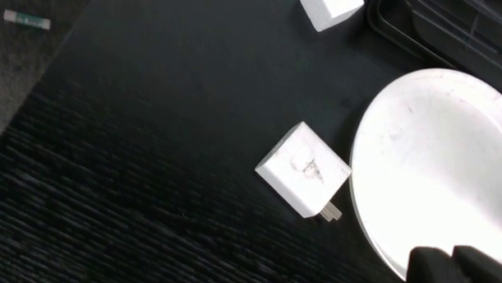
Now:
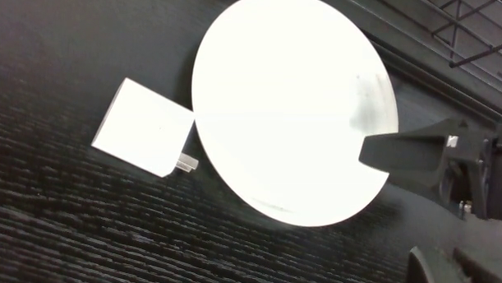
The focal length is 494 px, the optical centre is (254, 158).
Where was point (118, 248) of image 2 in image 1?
[244, 274]
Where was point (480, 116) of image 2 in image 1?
out of view
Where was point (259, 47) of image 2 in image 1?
[393, 99]
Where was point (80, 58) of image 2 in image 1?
[231, 97]
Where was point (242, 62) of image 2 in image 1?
[375, 111]
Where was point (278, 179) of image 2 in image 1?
[399, 230]
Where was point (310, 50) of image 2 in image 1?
[443, 106]
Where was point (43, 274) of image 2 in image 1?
out of view
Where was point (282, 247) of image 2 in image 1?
out of view
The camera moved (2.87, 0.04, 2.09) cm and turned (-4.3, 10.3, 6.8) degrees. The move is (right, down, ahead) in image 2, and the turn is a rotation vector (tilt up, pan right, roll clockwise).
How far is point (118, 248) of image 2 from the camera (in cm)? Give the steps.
In image 1: (244, 274)
Lens distortion: small
Without the rotation = (244, 274) rotated by (4.3, -10.3, -6.8) degrees = (167, 243)
Shift in x = 167 - 118 = 49 px
Pixels from centre = 167 - 254 = -87 px
Depth = (focal length * move right - pixels from centre * move ahead) / shift = (494 * 2.87 - (-87) * 2.09) / 49 = (1417.78 - (-181.83)) / 49 = 1599.61 / 49 = 32.6 cm
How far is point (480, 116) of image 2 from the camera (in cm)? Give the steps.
In image 1: out of view, so can't triangulate
Estimated depth: about 51.0 cm
